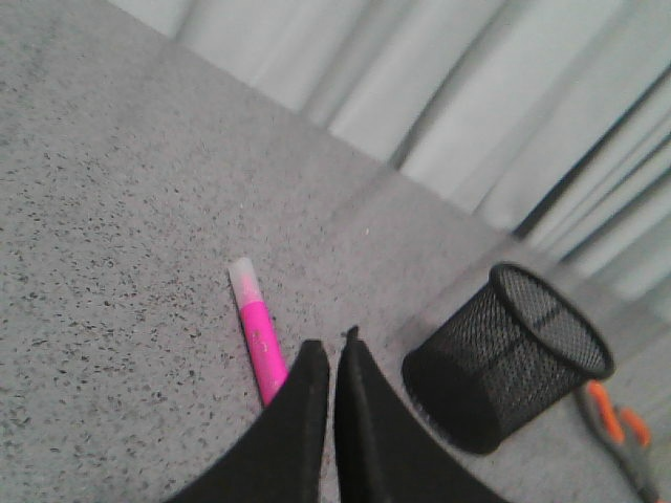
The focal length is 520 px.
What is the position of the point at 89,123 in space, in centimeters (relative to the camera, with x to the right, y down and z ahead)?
(-16.7, -7.3, 35.4)

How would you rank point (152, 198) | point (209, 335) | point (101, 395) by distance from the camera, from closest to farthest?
point (101, 395), point (209, 335), point (152, 198)

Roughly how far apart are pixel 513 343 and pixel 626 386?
1.210 ft

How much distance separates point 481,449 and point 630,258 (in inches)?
25.43

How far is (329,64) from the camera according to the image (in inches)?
22.92

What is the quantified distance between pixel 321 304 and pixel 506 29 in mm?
413

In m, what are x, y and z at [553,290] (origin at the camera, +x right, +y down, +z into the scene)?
(0.141, 0.039, 0.338)

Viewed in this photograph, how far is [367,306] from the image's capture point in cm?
38.5

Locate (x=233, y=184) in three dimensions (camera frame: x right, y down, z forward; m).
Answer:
(-0.080, -0.036, 0.403)

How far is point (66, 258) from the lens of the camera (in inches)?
10.27

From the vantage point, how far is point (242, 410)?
255 mm

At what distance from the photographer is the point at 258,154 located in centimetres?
46.6

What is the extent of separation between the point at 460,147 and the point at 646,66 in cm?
24.4

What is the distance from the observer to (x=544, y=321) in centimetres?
34.3

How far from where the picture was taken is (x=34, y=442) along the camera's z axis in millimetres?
192

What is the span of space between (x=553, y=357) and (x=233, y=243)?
0.677 ft

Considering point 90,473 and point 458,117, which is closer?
point 90,473

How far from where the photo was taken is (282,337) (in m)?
0.309

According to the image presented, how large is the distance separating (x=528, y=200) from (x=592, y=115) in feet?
0.466

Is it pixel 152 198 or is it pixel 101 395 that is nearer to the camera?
pixel 101 395

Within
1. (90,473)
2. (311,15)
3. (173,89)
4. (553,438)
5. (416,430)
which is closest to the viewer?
(416,430)

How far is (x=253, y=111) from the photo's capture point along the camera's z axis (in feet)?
1.733

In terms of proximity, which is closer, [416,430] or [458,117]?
[416,430]
